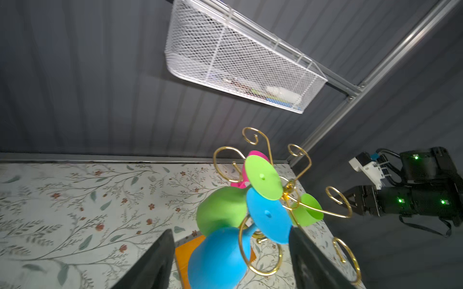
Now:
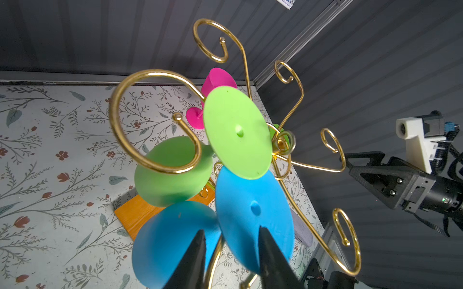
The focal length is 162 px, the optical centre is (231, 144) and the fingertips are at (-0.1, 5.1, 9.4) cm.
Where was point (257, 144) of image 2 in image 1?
[272, 184]
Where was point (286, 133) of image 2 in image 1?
[292, 182]
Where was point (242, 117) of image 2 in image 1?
[264, 170]
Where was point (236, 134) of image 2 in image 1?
[260, 178]
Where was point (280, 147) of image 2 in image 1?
[288, 188]
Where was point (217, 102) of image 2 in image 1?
[250, 162]
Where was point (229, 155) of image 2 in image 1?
[256, 186]
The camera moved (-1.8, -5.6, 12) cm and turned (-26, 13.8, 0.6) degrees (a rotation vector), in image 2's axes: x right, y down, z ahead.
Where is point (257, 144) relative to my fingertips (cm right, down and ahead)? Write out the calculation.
In image 1: (272, 184)
Lens distortion: small, but non-square pixels can throw off triangulation
Depth ~ 13.9 cm
Right of the camera = (x - centre x) * depth / focal length = (257 - 231) * 13.9 / 162 = 2.2 cm
Down from the camera = (y - centre y) * depth / focal length = (144 - 144) * 13.9 / 162 = 0.0 cm
Offset = (right, down, depth) - fingertips = (2.2, 0.0, 13.9) - (-0.1, 5.1, 9.4) = (2.3, -5.1, 4.5) cm
Is that point where the fingertips would close? no
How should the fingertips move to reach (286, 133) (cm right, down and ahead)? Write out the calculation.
In image 1: (292, 182)
Lens distortion: small
Corrected for the turn = (292, 182) rotated by (26, -13.8, -0.6) degrees = (250, 106)
Disparity in x = 250 - 286 = -36 px
Pixels from centre = 250 - 231 = 19 px
Depth = (focal length * move right - pixels from centre * move ahead) / disparity = (162 * (-1.8) - 19 * 12) / (-36) = (-291.6 - 228) / (-36) = -519.6 / (-36) = 14.4 cm
Right of the camera = (x - centre x) * depth / focal length = (286 - 231) * 14.4 / 162 = 4.9 cm
Down from the camera = (y - centre y) * depth / focal length = (133 - 144) * 14.4 / 162 = -1.0 cm
Offset = (right, down, depth) - fingertips = (4.9, -1.0, 14.4) - (-0.1, 5.1, 9.4) = (5.0, -6.1, 5.0) cm
Is that point where the fingertips would close? no
